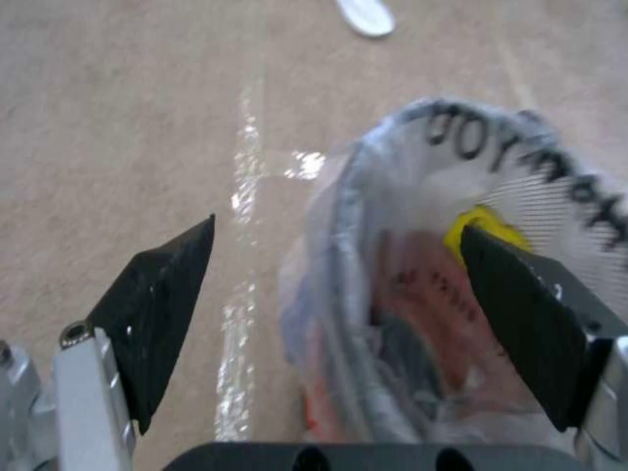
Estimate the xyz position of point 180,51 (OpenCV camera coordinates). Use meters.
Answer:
(-0.250, -0.257, 0.599)

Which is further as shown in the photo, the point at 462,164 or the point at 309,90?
the point at 309,90

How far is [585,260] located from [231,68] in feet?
1.86

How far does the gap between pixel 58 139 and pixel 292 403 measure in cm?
45.5

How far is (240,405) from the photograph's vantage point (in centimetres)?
37.8

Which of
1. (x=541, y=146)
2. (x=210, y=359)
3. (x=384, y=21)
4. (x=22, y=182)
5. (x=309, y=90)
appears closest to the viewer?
(x=541, y=146)

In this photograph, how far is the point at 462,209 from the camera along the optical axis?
0.936ft

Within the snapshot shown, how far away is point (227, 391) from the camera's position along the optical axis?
0.38 metres

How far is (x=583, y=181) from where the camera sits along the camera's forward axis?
235 millimetres

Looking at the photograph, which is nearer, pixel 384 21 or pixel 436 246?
pixel 436 246

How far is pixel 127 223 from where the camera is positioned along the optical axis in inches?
17.68

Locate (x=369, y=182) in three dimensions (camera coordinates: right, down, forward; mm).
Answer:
(37, -26, 218)

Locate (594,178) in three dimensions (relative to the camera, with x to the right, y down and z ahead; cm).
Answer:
(20.1, -3.0, 23.2)

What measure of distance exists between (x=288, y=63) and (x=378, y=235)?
17.46 inches

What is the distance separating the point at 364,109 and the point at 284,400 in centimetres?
41.7

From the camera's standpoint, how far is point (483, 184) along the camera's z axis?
0.27m

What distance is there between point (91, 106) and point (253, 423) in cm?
45.6

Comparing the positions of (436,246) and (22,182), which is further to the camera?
(22,182)

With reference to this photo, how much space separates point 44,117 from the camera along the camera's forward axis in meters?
0.49

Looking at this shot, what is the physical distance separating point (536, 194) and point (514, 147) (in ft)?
0.12

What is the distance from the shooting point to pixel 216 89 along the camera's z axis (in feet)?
1.88

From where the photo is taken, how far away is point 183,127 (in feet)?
1.74

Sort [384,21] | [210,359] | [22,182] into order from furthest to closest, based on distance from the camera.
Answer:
[384,21] → [22,182] → [210,359]
